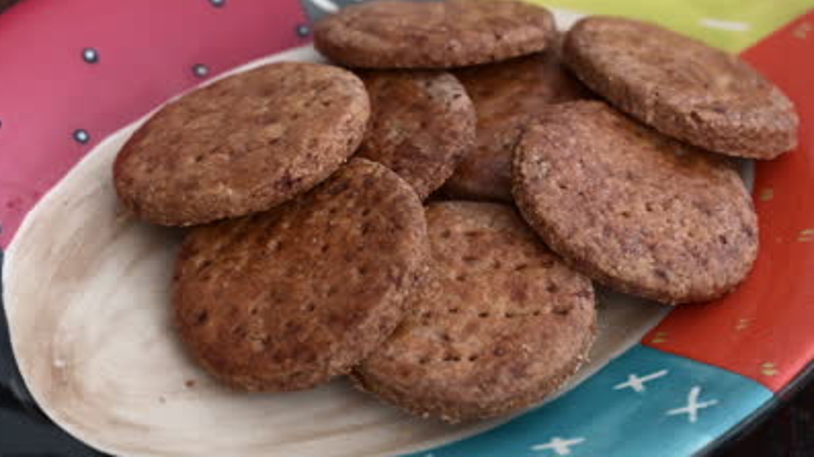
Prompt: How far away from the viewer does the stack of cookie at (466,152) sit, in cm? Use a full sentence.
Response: In camera coordinates, the stack of cookie at (466,152) has a depth of 36 centimetres.

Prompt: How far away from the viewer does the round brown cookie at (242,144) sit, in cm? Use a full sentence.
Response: In camera coordinates, the round brown cookie at (242,144) has a depth of 35 centimetres.

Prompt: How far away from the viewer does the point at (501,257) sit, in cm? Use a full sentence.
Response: In camera coordinates, the point at (501,257) has a depth of 34 centimetres.

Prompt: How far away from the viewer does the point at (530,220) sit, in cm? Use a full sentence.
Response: In camera coordinates, the point at (530,220) has a depth of 34 centimetres.

